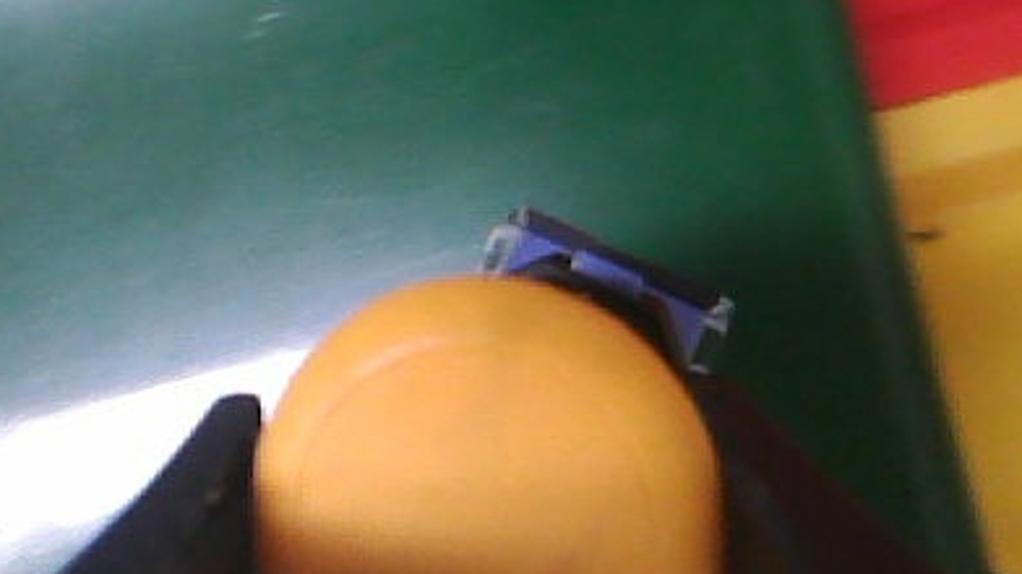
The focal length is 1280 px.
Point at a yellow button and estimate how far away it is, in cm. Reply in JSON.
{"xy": [494, 491], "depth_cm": 9.1}
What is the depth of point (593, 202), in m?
0.230
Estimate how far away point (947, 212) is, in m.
0.287
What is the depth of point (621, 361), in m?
0.096
